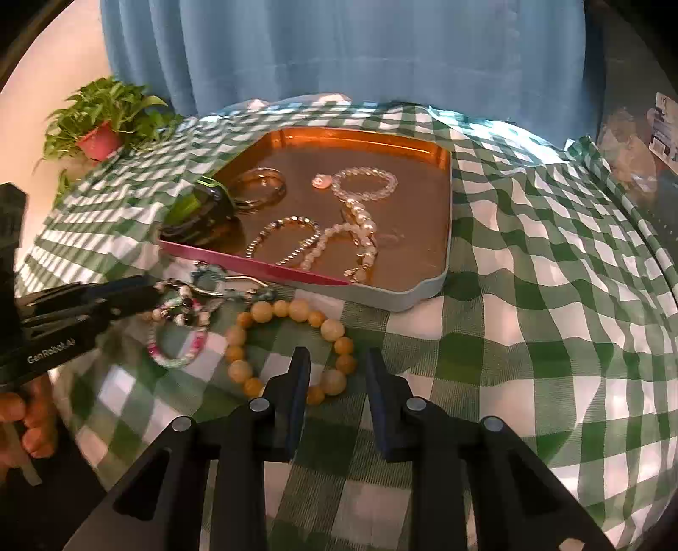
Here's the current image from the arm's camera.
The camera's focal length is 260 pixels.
pixel column 441, row 478 camera range: 4.6 centimeters
pixel column 392, row 247 camera range: 18.3 centimeters
distance to pixel column 390, row 139 minus distance to pixel column 271, row 388: 20.6 centimeters
nearest pick (pixel column 311, row 245, pixel column 376, row 400): pixel column 376, row 400
